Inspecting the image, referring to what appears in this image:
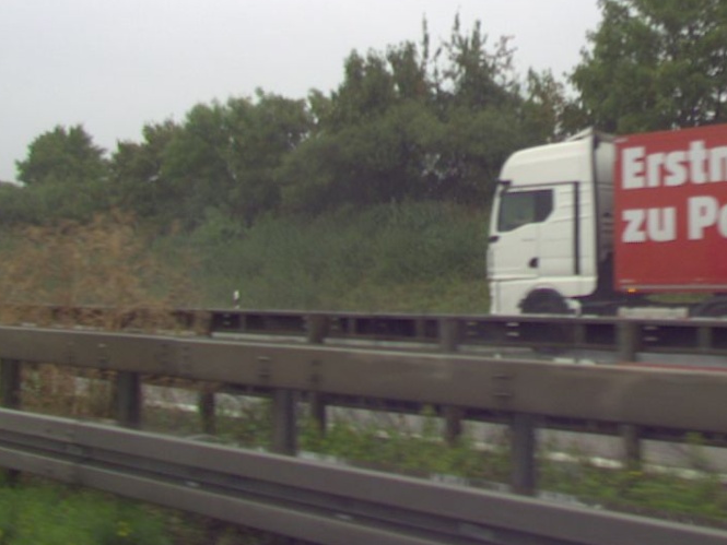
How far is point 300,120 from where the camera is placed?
5077 cm

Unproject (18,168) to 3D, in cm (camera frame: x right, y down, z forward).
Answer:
(-2253, -670, 7451)

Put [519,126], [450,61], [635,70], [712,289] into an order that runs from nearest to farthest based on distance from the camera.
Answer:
1. [712,289]
2. [635,70]
3. [519,126]
4. [450,61]

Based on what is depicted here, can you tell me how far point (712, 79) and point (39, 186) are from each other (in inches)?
1986

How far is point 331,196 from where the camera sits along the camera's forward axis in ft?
146

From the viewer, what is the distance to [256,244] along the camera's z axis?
45.8 metres

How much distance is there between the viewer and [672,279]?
17236mm

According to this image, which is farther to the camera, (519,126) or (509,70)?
(509,70)

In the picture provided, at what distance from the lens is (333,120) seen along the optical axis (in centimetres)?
4589

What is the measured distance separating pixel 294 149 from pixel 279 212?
10.5 ft

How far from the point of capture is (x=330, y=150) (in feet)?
142

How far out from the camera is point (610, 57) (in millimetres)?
33656

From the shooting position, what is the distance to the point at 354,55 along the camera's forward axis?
4722 centimetres

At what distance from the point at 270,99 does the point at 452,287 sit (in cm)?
2024

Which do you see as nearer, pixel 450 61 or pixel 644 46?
pixel 644 46

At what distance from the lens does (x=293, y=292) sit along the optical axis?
40.0 meters

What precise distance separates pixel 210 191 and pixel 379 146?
508 inches

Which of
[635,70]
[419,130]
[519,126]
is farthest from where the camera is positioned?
[419,130]

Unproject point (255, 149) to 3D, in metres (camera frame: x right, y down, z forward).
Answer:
(-4.89, -5.55, 51.03)

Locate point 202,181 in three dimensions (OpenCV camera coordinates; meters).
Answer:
(-7.50, -4.19, 52.64)

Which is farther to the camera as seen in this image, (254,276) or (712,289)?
(254,276)

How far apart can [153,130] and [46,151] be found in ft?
48.7

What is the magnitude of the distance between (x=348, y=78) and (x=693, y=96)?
745 inches
